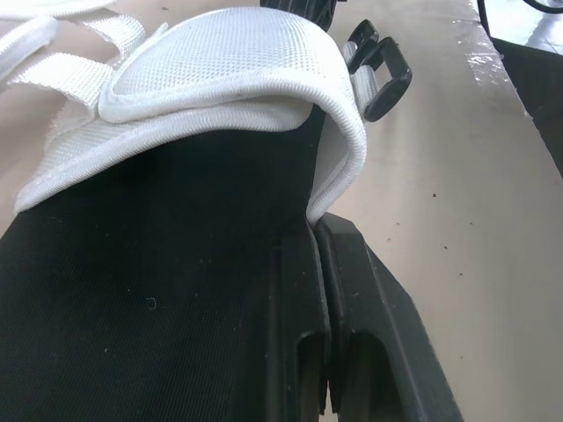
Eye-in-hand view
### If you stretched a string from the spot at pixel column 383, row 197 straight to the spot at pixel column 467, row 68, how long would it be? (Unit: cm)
Roughly 16.8 cm.

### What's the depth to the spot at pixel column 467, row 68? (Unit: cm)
Looks like 25.7 cm.

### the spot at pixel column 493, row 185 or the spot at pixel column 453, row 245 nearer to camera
The closer one is the spot at pixel column 453, row 245.

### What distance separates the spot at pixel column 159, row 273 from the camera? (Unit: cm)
About 9.7 cm.

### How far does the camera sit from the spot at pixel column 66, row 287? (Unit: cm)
The camera is 9.3 cm from the spot at pixel column 66, row 287.

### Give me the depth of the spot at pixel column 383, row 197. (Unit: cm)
About 15.8 cm.

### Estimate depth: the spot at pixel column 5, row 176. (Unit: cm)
The camera is 13.7 cm from the spot at pixel column 5, row 176.

